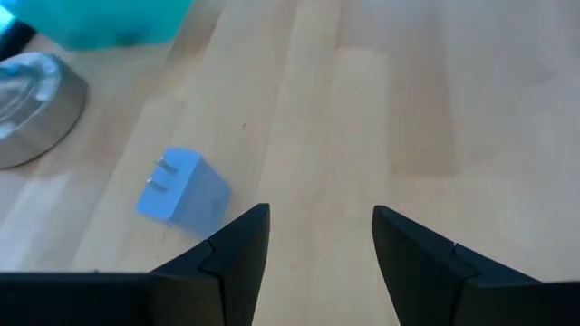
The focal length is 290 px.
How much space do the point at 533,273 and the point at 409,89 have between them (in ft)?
0.49

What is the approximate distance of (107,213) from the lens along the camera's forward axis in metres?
0.24

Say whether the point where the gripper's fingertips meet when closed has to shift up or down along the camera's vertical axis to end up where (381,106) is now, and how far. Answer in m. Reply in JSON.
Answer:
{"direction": "up", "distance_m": 0.067}

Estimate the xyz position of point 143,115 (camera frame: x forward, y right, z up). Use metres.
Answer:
(0.289, -0.148, 0.050)

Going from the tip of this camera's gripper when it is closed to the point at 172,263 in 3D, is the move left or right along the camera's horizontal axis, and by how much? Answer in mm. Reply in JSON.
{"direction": "left", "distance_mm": 36}

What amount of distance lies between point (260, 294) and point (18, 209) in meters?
0.25

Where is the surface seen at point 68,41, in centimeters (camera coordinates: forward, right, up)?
(35.7, -27.6, 15.4)

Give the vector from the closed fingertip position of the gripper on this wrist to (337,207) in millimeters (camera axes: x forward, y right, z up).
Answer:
(94, 21, -10)

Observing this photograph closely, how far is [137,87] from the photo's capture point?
12.27 inches

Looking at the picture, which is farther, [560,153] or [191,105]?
[191,105]

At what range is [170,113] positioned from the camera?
28.2 centimetres

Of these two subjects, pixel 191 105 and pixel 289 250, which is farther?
pixel 191 105

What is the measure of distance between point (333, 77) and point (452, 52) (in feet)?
0.34

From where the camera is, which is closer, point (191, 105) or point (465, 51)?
point (465, 51)

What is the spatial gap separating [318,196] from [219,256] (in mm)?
149

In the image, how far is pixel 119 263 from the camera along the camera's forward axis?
218mm

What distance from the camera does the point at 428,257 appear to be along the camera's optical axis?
0.07 metres

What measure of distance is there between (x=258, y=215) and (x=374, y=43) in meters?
0.23

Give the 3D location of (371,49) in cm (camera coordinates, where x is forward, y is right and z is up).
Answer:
(26.7, 7.2, 10.7)

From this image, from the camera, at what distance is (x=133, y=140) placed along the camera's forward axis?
275mm

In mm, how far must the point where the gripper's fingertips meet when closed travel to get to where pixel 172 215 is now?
98

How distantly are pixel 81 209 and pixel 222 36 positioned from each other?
221 mm

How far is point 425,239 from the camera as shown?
0.248 feet

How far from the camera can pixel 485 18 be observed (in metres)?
0.26

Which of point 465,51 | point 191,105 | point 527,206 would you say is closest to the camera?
point 527,206

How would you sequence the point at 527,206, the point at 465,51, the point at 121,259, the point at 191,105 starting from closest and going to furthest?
1. the point at 527,206
2. the point at 121,259
3. the point at 465,51
4. the point at 191,105

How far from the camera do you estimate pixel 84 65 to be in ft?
1.16
